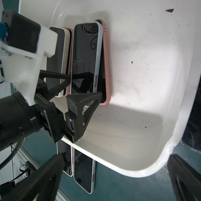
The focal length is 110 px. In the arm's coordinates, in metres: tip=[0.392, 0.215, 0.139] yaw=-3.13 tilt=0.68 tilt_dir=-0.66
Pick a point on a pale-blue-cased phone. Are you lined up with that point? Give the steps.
Pale-blue-cased phone: at (86, 57)
Where the gripper would land if lowered vertically: (150, 125)
Gap right in the image ~ -0.114 m
Gap up in the image ~ 0.115 m
Image right, in the arm's axes = (cos(yaw), sin(yaw)) = (cos(-3.13), sin(-3.13)) = (-1.000, -0.012)
Image up, in the arm's axes = (-sin(yaw), cos(yaw)) = (0.012, -1.000)
Move = gap right * image right + gap up * image up = -0.114 * (-1.000, -0.012) + 0.115 * (0.012, -1.000) = (0.115, -0.114) m
Goal = tip + move = (0.392, 0.215) + (0.115, -0.114) = (0.507, 0.101) m
Length of the move = sqrt(0.115**2 + (-0.114)**2) = 0.162 m
Lined up (within 0.02 m)? 0.162 >= 0.02, so no
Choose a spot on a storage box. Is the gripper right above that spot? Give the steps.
Storage box: at (149, 78)
Where the gripper would land if lowered vertically: (150, 125)
Gap right in the image ~ -0.003 m
Gap up in the image ~ 0.076 m
Image right, in the arm's axes = (cos(yaw), sin(yaw)) = (cos(-3.13), sin(-3.13)) = (-1.000, -0.012)
Image up, in the arm's axes = (-sin(yaw), cos(yaw)) = (0.012, -1.000)
Move = gap right * image right + gap up * image up = -0.003 * (-1.000, -0.012) + 0.076 * (0.012, -1.000) = (0.004, -0.076) m
Goal = tip + move = (0.392, 0.215) + (0.004, -0.076) = (0.396, 0.139) m
Length of the move = sqrt(0.004**2 + (-0.076)**2) = 0.076 m
Lined up (within 0.02 m)? 0.076 >= 0.02, so no
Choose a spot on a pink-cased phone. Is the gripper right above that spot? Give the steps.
Pink-cased phone: at (106, 72)
Where the gripper would land if lowered vertically: (150, 125)
Gap right in the image ~ -0.077 m
Gap up in the image ~ 0.088 m
Image right, in the arm's axes = (cos(yaw), sin(yaw)) = (cos(-3.13), sin(-3.13)) = (-1.000, -0.012)
Image up, in the arm's axes = (-sin(yaw), cos(yaw)) = (0.012, -1.000)
Move = gap right * image right + gap up * image up = -0.077 * (-1.000, -0.012) + 0.088 * (0.012, -1.000) = (0.078, -0.087) m
Goal = tip + move = (0.392, 0.215) + (0.078, -0.087) = (0.470, 0.128) m
Length of the move = sqrt(0.078**2 + (-0.087)**2) = 0.117 m
Lined up (within 0.02 m)? 0.117 >= 0.02, so no
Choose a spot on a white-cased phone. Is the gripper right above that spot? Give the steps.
White-cased phone: at (60, 57)
Where the gripper would land if lowered vertically: (150, 125)
Gap right in the image ~ -0.194 m
Gap up in the image ~ 0.126 m
Image right, in the arm's axes = (cos(yaw), sin(yaw)) = (cos(-3.13), sin(-3.13)) = (-1.000, -0.012)
Image up, in the arm's axes = (-sin(yaw), cos(yaw)) = (0.012, -1.000)
Move = gap right * image right + gap up * image up = -0.194 * (-1.000, -0.012) + 0.126 * (0.012, -1.000) = (0.196, -0.124) m
Goal = tip + move = (0.392, 0.215) + (0.196, -0.124) = (0.588, 0.091) m
Length of the move = sqrt(0.196**2 + (-0.124)**2) = 0.232 m
Lined up (within 0.02 m)? 0.232 >= 0.02, so no
